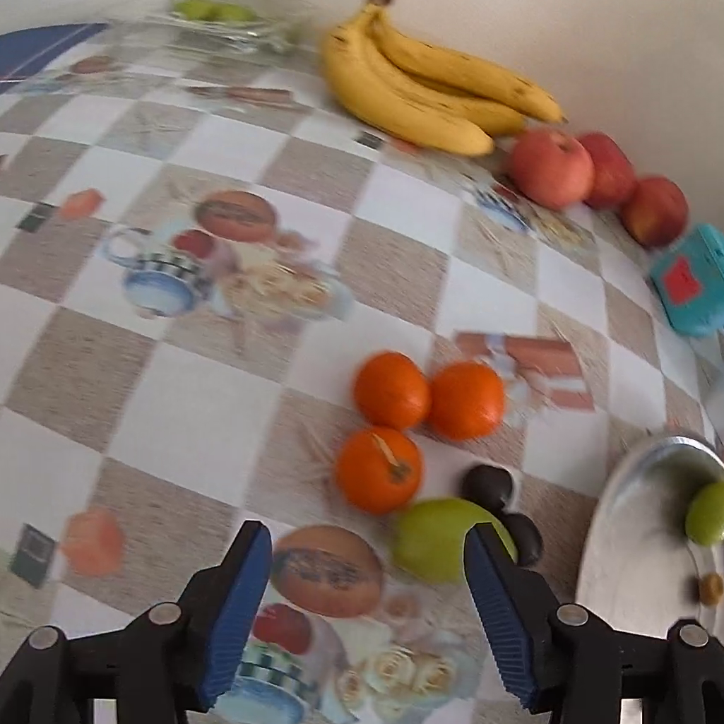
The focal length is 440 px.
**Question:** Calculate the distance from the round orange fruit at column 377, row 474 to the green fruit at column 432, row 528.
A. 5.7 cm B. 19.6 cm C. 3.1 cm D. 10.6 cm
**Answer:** C

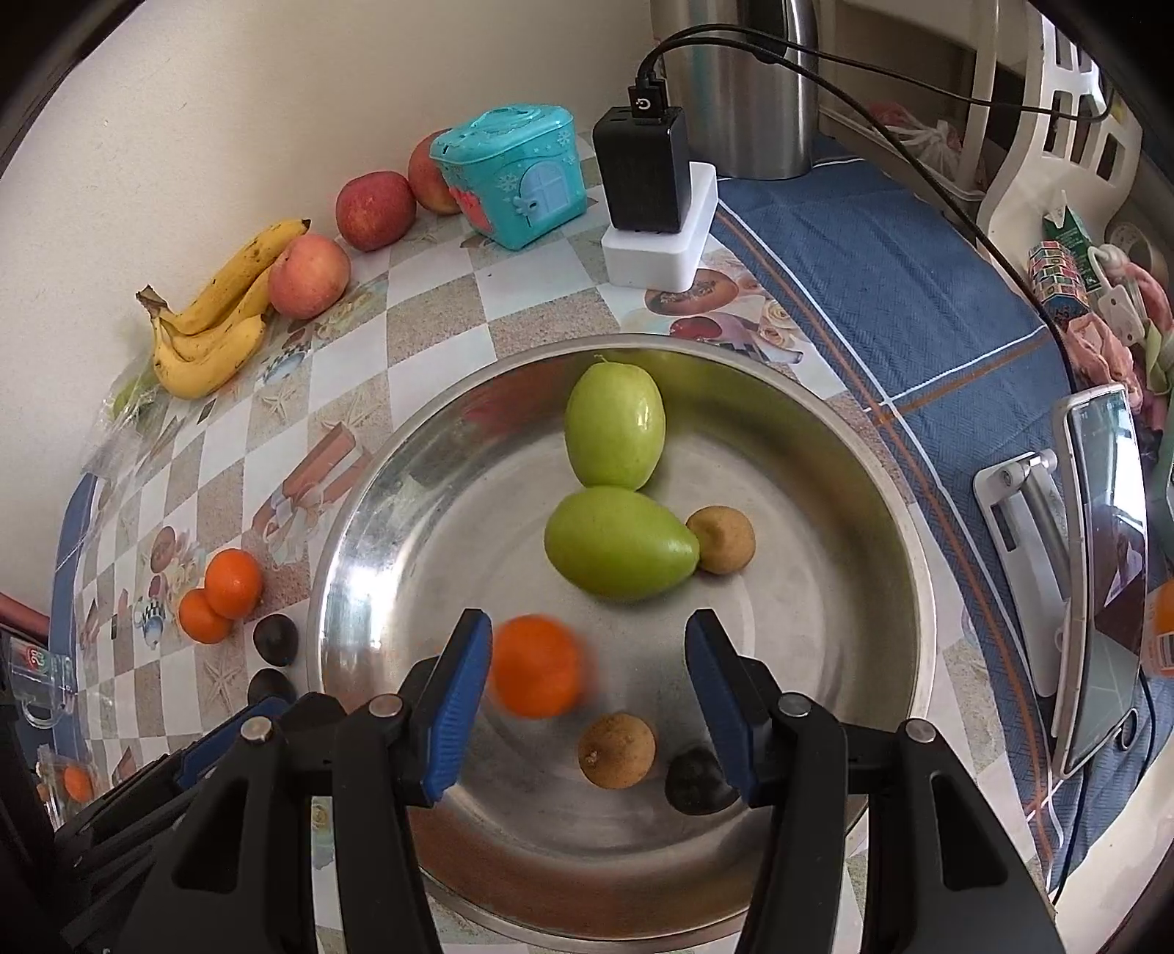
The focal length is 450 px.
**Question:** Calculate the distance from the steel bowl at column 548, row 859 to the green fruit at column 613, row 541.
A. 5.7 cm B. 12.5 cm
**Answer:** B

